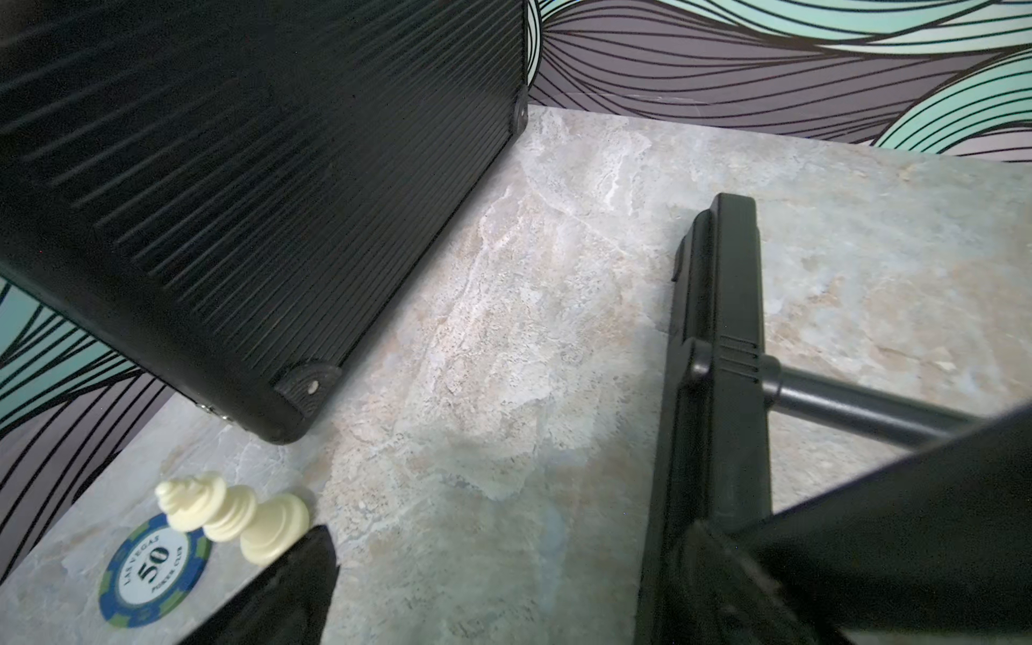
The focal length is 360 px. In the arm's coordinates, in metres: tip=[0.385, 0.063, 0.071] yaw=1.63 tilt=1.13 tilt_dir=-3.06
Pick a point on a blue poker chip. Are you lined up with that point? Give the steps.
Blue poker chip: at (153, 570)
Going straight down, the gripper lands at: (519, 569)
Offset right in the image ≈ -0.158 m
Offset up in the image ≈ 0.001 m
Image right, in the arm's axes = (cos(yaw), sin(yaw)) = (cos(1.63), sin(1.63)) = (-0.059, 0.998)
Image up, in the arm's axes = (-sin(yaw), cos(yaw)) = (-0.998, -0.059)
Move = offset right * image right + offset up * image up = -0.158 * (-0.059, 0.998) + 0.001 * (-0.998, -0.059) = (0.008, -0.158) m
Goal = tip + move = (0.385, 0.063) + (0.008, -0.158) = (0.393, -0.095) m
Distance to move = sqrt(0.008^2 + (-0.158)^2) = 0.158 m
Lined up (within 0.02 m)? 0.158 >= 0.02, so no
